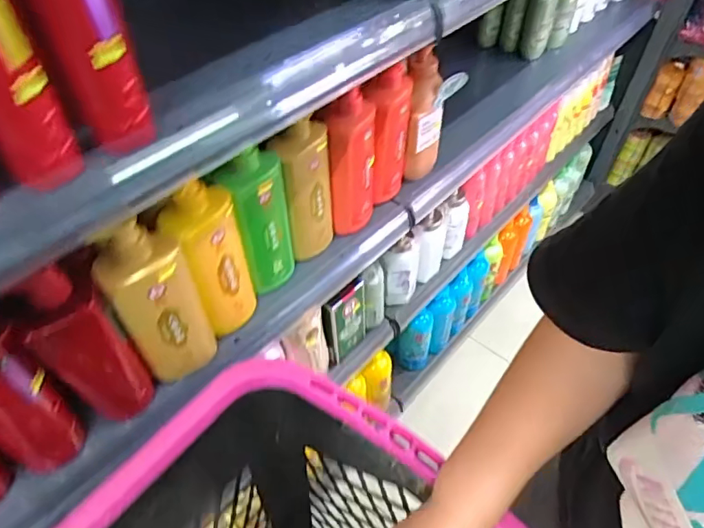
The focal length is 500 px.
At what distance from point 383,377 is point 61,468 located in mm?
718

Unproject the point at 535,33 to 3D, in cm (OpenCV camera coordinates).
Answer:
(43.8, -55.1, 120.6)

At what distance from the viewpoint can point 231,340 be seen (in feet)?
2.24

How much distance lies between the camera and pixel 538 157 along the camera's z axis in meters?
1.38

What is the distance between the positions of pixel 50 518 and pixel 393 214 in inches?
24.86

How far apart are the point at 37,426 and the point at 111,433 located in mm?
99

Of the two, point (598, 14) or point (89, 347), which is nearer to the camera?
point (89, 347)

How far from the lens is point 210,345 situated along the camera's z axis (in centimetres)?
65.4

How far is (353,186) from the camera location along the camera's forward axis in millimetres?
772

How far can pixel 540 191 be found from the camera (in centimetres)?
149.6

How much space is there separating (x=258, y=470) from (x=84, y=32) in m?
0.64

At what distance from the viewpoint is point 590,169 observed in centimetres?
178.1

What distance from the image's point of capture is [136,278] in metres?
0.50

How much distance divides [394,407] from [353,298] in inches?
18.13

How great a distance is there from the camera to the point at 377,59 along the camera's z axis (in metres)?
0.59

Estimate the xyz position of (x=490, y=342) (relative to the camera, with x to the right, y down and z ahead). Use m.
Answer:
(0.518, 0.292, 1.887)

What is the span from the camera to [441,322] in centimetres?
133.0

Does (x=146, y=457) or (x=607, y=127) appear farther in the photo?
(x=607, y=127)

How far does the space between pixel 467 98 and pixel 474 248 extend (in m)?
0.39

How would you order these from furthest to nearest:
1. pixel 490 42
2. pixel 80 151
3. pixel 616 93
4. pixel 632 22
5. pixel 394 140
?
pixel 616 93 > pixel 632 22 > pixel 490 42 > pixel 394 140 > pixel 80 151

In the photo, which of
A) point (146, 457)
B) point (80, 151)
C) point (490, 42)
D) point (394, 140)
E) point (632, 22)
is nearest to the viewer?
point (80, 151)

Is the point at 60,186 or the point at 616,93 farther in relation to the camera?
the point at 616,93

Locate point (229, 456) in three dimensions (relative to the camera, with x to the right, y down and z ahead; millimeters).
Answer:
(-184, 289, 758)
